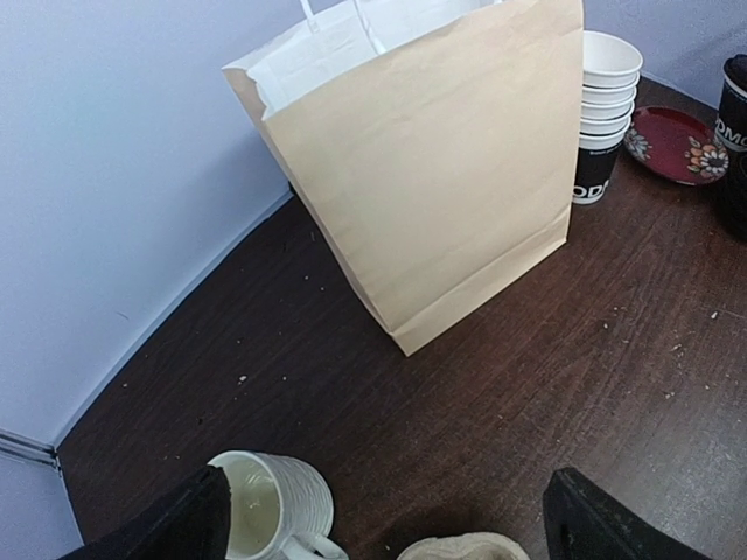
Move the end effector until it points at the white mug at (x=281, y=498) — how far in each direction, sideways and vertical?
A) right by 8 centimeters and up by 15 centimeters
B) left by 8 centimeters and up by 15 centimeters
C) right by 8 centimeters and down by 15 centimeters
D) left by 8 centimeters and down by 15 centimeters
D
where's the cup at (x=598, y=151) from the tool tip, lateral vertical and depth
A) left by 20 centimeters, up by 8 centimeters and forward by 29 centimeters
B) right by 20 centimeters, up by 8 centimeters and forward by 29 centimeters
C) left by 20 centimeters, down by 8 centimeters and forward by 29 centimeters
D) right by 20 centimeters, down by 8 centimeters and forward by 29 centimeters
B
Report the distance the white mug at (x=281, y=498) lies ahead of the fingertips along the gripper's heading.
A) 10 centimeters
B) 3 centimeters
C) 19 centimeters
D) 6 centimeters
A
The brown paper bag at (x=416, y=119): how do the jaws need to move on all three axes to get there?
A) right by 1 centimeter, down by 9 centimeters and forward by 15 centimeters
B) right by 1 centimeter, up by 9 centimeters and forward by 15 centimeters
B
